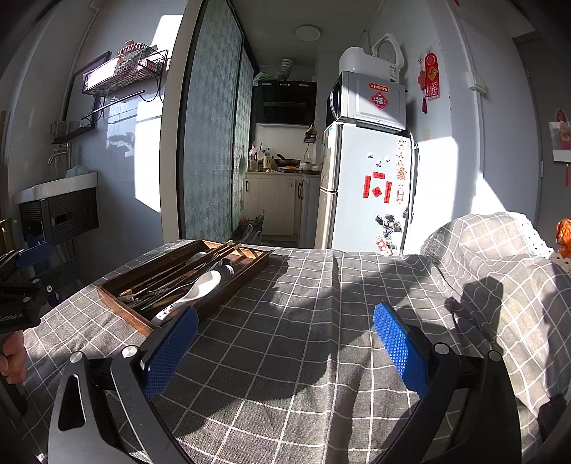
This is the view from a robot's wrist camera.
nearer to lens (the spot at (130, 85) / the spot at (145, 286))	the spot at (145, 286)
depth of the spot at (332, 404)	0.147 m
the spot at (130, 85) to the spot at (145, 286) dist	0.826 m
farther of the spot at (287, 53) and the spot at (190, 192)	the spot at (287, 53)
